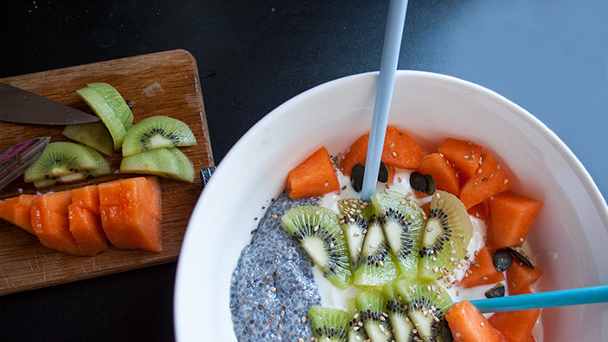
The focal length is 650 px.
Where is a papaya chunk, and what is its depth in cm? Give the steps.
Location: (132, 213)
Opposite edges: (121, 180), (146, 250)
Apparent size = √((146 - 121)² + (250 - 180)²) = 74 px
True size ≈ 4.7 cm
Depth = focal length · true size / apparent size = 650 · 4.7 / 74 = 41.3 cm
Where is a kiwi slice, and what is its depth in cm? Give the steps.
Location: (444, 236)
Opposite edges: (433, 279), (453, 195)
Apparent size = √((453 - 433)² + (279 - 195)²) = 86 px
True size ≈ 4.8 cm
Depth = focal length · true size / apparent size = 650 · 4.8 / 86 = 36.3 cm
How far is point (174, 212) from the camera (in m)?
0.436
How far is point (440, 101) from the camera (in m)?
0.365
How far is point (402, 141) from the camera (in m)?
0.383
